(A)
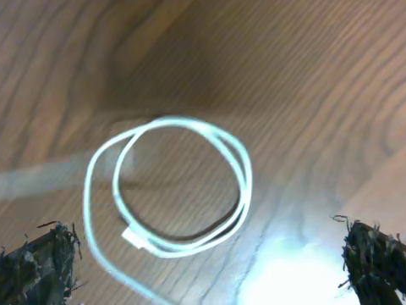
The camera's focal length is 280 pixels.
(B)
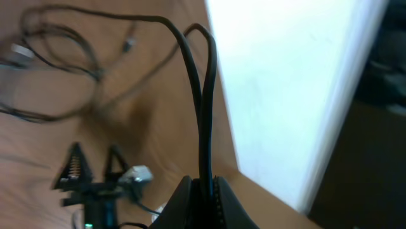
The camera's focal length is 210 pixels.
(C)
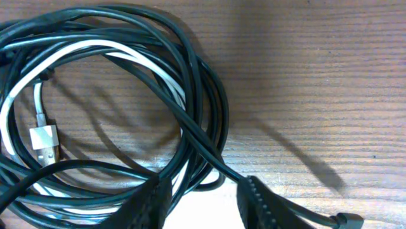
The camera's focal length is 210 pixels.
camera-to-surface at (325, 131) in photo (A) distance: 197 millimeters
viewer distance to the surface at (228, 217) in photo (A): 200 millimeters
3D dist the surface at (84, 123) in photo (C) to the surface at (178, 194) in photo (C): 76 millimeters
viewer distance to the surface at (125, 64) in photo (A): 198 millimeters
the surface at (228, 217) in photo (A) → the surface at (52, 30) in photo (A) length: 188 millimeters
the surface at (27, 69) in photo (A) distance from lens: 201 millimeters
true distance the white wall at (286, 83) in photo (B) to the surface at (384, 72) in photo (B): 201 millimeters
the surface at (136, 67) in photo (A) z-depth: 198 millimeters
